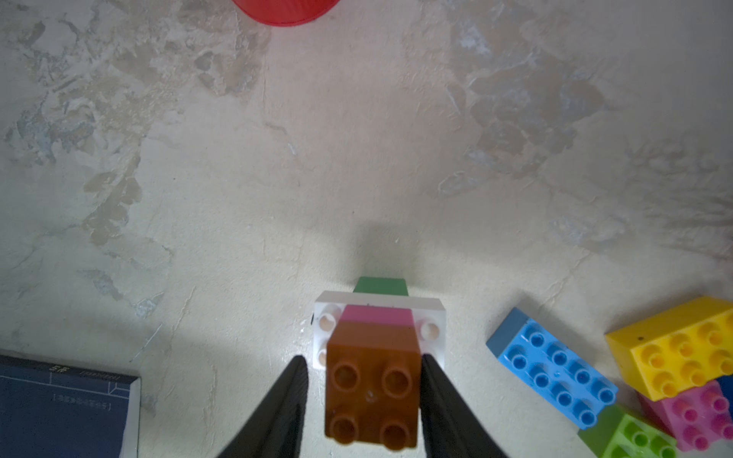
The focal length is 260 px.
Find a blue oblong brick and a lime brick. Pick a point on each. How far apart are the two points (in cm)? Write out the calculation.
Blue oblong brick: at (555, 364), depth ≈ 15.2 cm
Lime brick: at (631, 440), depth ≈ 15.0 cm
Difference in the image plane ≈ 5.9 cm
Depth difference = 15.2 - 15.0 = 0.2 cm
Straight-line distance = √(difference in the image plane² + depth difference²) = √(5.9² + 0.2²) = 5.9 cm
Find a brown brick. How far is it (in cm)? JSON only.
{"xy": [371, 397], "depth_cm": 8.4}
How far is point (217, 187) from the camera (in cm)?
19.2
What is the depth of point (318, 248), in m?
0.187
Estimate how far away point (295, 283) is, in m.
0.189
